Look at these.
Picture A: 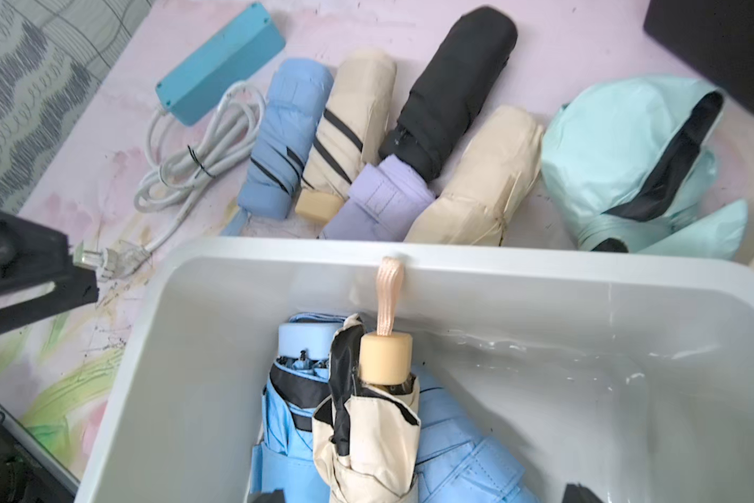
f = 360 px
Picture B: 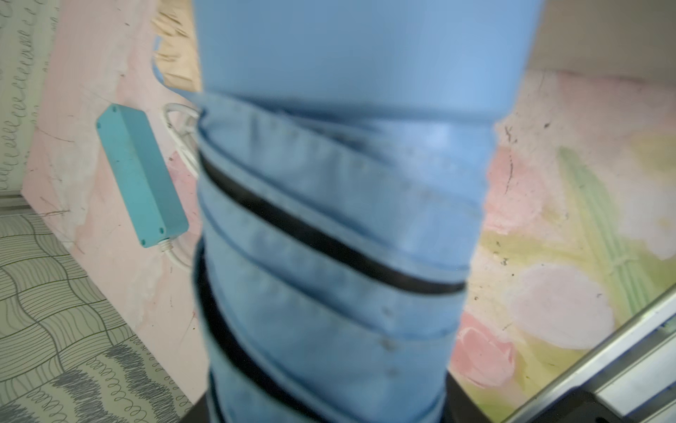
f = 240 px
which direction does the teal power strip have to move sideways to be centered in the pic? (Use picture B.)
right
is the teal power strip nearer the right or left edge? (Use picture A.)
left
